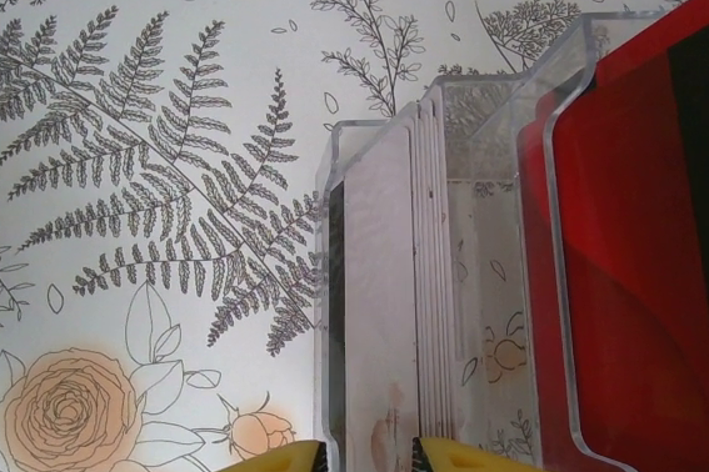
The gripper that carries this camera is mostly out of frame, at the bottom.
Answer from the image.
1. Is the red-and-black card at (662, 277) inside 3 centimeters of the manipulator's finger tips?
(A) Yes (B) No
(B)
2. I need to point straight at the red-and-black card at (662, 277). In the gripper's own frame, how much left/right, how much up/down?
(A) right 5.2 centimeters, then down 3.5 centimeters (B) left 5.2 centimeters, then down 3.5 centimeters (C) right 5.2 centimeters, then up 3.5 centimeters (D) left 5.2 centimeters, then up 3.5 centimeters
(C)
